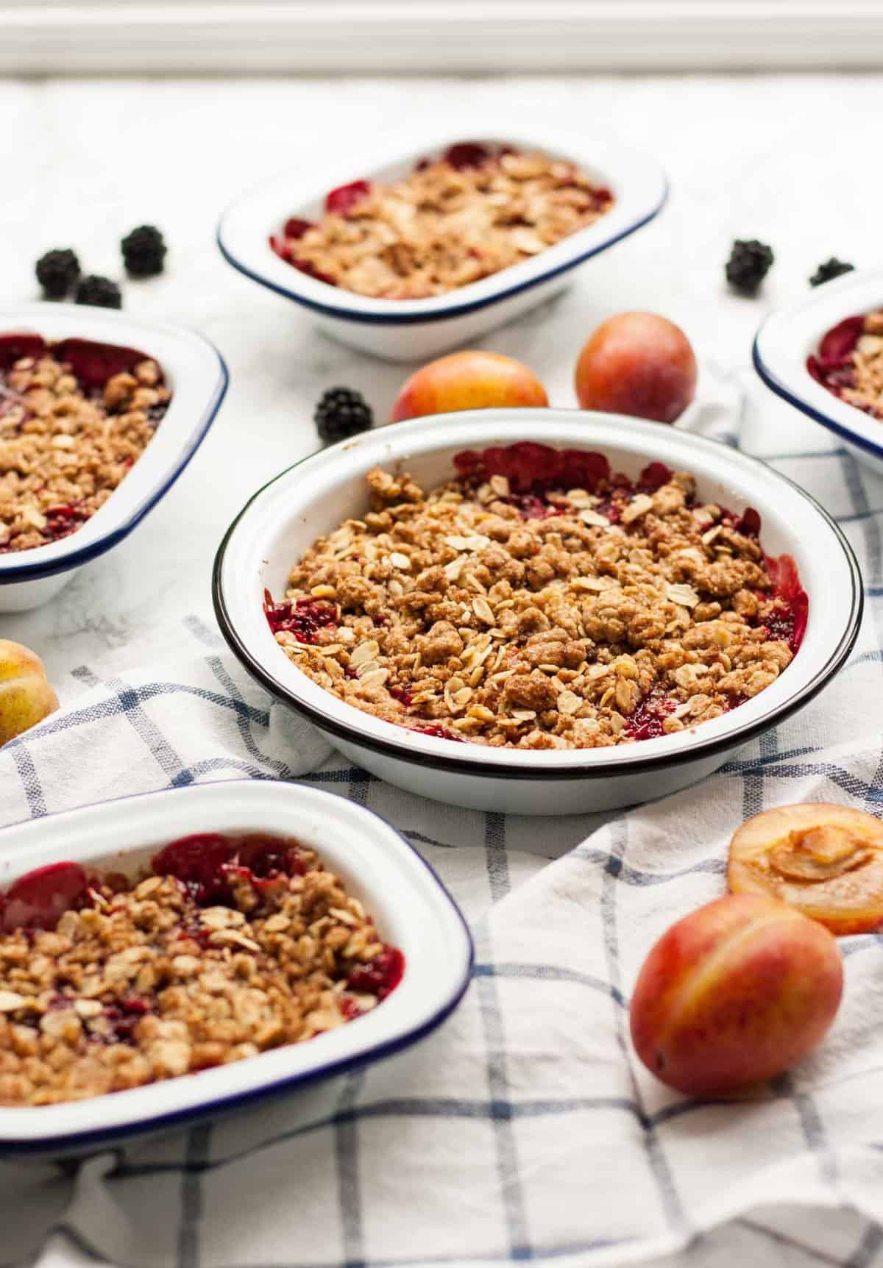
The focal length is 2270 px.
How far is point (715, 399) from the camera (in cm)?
87.1
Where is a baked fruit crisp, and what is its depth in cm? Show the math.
Position in the image: (543, 602)
Edge pixels: (266, 602), (806, 606)
Apparent span = sqrt((806 - 266)^2 + (606 - 602)^2) = 540 px
Real span: about 17.0 cm
Distance from the camera = focal length * real span / apparent span = 2270 * 17.0 / 540 = 71.5 cm
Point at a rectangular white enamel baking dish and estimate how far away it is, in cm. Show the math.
Position in the image: (464, 301)
Edge pixels: (240, 271), (658, 209)
Apparent span = sqrt((658 - 240)^2 + (271 - 209)^2) = 423 px
Real span: about 16.6 cm
Distance from the camera = focal length * real span / apparent span = 2270 * 16.6 / 423 = 89.1 cm
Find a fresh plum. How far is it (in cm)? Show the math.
Position in the image: (735, 996)
Edge pixels: (643, 1061), (826, 930)
Apparent span = sqrt((826 - 643)^2 + (1061 - 930)^2) = 225 px
Real span: about 5.8 cm
Distance from the camera = focal length * real span / apparent span = 2270 * 5.8 / 225 = 58.5 cm
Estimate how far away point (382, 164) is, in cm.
96.6
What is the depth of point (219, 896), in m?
0.620
